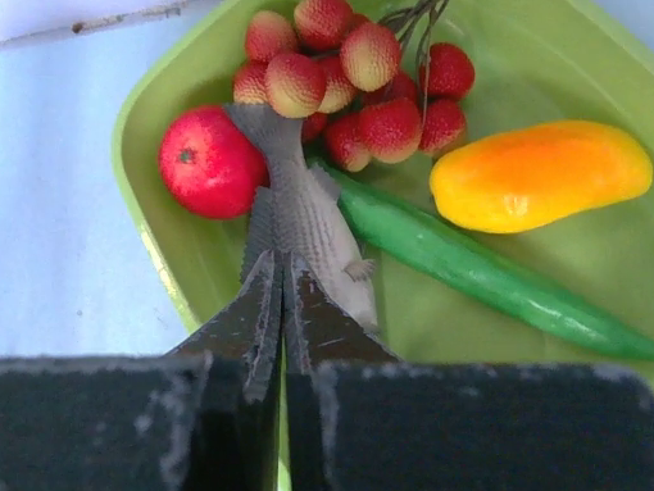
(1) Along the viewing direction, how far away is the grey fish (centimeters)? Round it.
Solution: 33 cm
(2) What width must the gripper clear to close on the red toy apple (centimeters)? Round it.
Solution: 7 cm
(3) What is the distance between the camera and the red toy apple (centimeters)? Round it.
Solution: 35 cm
